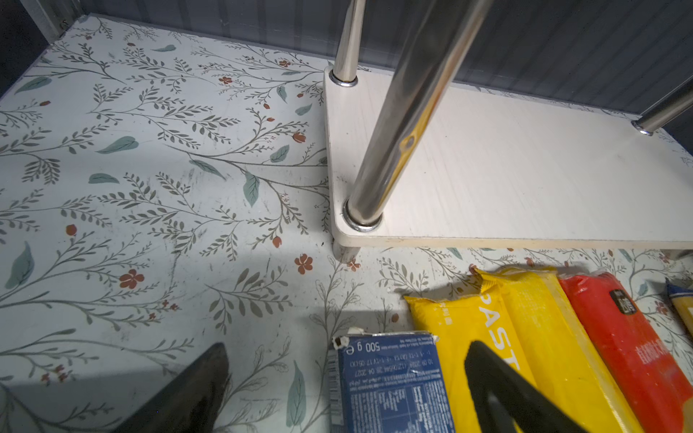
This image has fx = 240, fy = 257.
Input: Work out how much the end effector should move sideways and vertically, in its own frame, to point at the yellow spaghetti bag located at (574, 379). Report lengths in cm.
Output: Aligning the claw with the yellow spaghetti bag located at (574, 379) in the end effector's frame takes 17.5 centimeters to the right and 10.1 centimeters down.
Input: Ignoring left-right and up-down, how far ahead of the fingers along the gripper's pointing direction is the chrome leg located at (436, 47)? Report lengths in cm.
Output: In the pointing direction, the distance still to close between the jaws and the chrome leg located at (436, 47) is 3.4 centimeters.
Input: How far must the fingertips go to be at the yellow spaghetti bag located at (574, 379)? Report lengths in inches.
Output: The yellow spaghetti bag located at (574, 379) sits 8.2 inches from the gripper's fingertips.
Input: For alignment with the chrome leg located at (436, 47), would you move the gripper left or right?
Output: For alignment with the chrome leg located at (436, 47), the direction of travel is right.
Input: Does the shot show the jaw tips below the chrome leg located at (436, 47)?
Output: Yes.
